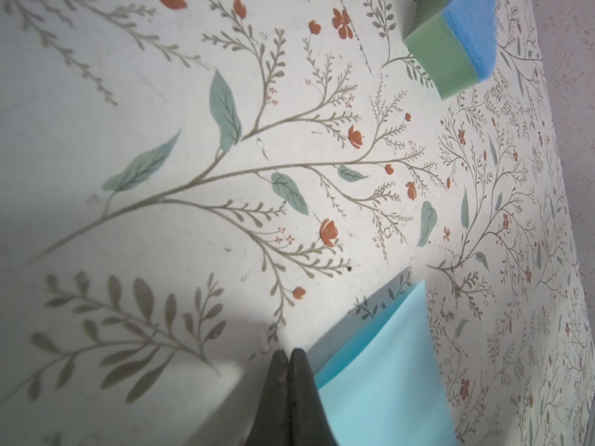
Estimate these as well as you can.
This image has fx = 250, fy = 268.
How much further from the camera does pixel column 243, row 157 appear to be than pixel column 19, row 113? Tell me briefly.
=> Something like 3.6 cm.
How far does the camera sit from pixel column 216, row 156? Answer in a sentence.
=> It's 9.2 cm away.
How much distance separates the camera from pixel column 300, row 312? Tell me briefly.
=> Depth: 10.7 cm.
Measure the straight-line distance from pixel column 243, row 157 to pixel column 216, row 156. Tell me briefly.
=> Just about 1.1 cm.
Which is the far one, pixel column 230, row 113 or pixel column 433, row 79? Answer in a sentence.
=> The farther one is pixel column 433, row 79.
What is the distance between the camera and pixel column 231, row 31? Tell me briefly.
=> Estimated at 10.0 cm.
